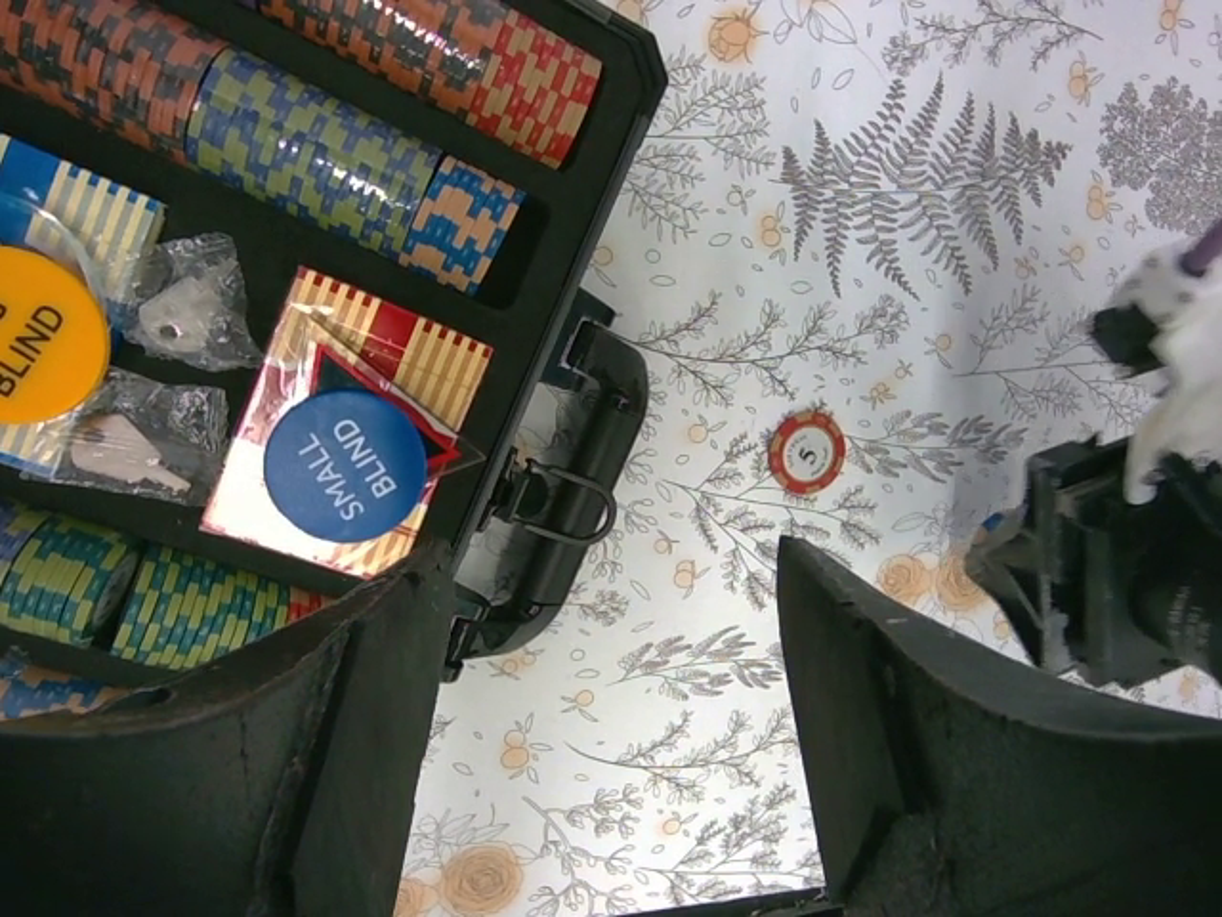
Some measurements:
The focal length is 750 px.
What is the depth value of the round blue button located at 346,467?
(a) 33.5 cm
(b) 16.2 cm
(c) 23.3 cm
c
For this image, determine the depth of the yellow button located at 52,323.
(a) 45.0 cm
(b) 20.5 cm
b
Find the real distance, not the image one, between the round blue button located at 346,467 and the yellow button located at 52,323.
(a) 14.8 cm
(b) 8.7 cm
b
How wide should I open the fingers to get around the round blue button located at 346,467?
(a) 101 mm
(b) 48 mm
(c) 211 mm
b
